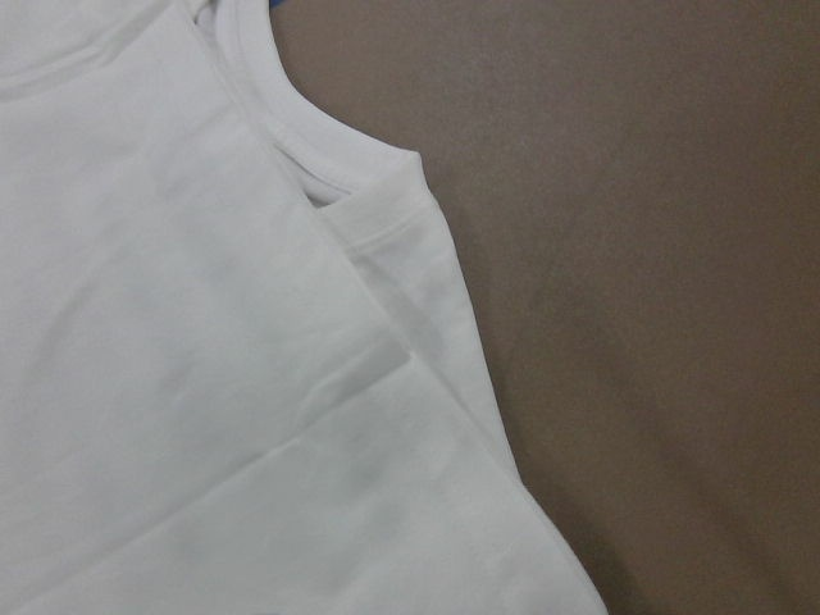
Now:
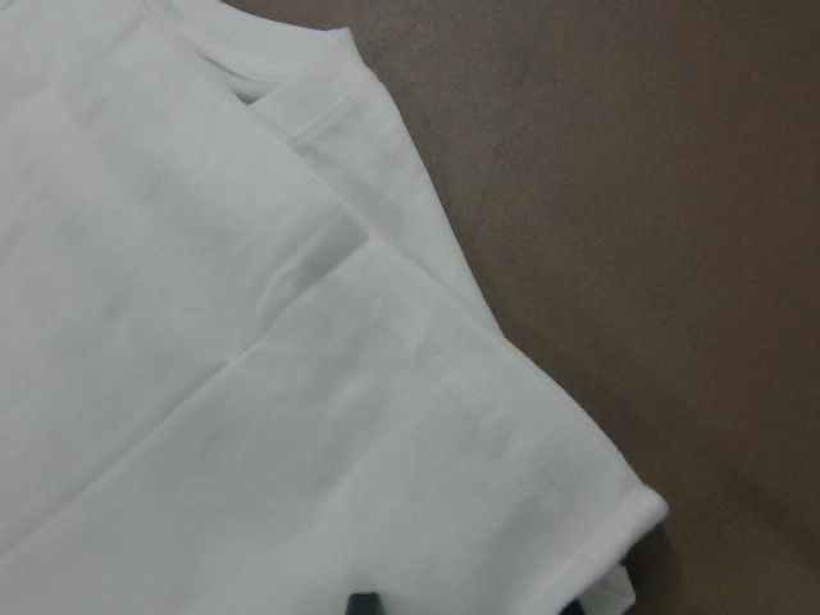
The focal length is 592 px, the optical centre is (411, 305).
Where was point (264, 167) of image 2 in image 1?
[324, 274]
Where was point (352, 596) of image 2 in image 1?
out of view
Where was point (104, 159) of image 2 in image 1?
[180, 235]
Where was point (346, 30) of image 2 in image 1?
[417, 154]
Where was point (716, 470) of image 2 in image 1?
out of view
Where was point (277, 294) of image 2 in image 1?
[320, 397]
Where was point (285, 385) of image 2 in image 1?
[315, 484]
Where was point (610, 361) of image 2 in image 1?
[612, 520]
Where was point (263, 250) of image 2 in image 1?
[313, 353]
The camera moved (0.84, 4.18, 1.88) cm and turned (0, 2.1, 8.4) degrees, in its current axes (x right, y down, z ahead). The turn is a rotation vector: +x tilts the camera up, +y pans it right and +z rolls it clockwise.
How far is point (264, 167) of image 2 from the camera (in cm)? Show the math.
Match in image 1: (324, 274)
Lens distortion: small
With the camera's turn undone = (324, 274) rotated by (0, -2.1, -8.4) degrees = (298, 289)
Disparity in y = 289 − 167 = 122 px
Pixels from centre = 289 − 305 = -16 px
Depth = (focal length × move down − pixels from centre × move ahead) / disparity = (592 × 4.18 − (-16) × 1.88) / 122 = (2474.56 − (-30.08)) / 122 = 2504.64 / 122 = 20.5 cm
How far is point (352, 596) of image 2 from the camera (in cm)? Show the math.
Match in image 1: out of view, so can't triangulate
Depth ≈ 15.7 cm
